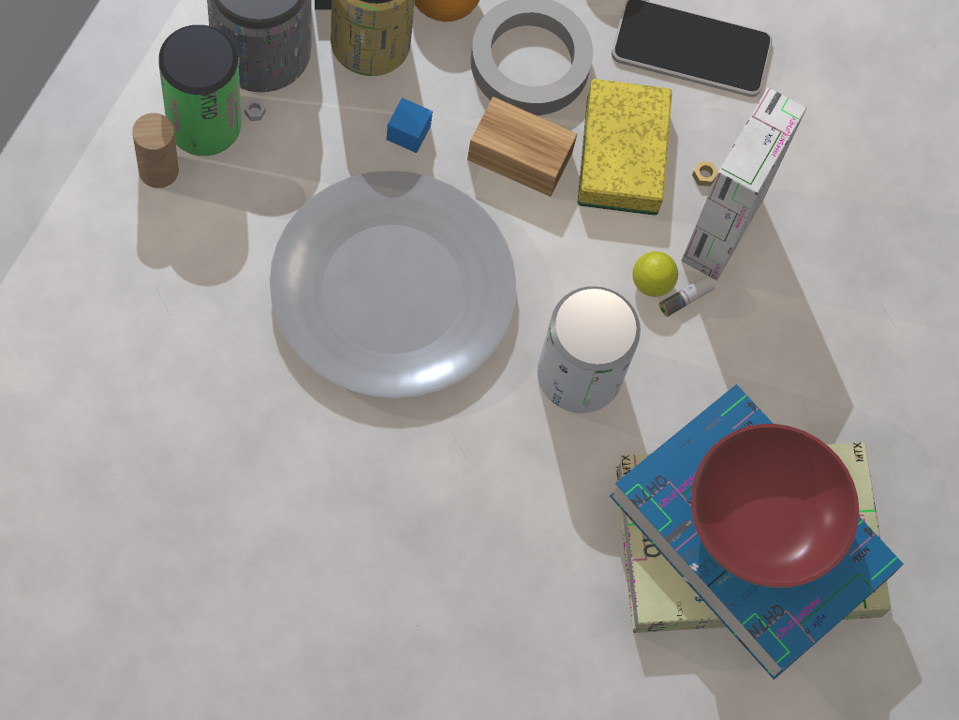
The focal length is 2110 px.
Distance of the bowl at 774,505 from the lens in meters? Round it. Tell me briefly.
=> Estimated at 1.7 metres.
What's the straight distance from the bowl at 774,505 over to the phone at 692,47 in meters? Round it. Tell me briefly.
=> 0.5 metres or so.
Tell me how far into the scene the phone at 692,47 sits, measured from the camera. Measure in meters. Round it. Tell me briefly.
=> It's roughly 1.9 metres from the lens.
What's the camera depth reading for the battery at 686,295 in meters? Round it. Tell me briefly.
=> That's 1.8 metres.
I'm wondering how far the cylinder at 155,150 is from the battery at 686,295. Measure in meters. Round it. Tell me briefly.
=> I'd say 0.5 metres.
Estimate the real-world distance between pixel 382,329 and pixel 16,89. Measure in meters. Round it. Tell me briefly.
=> Looks like 0.7 metres.
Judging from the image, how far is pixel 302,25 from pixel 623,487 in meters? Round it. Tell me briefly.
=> Roughly 0.5 metres in a straight line.
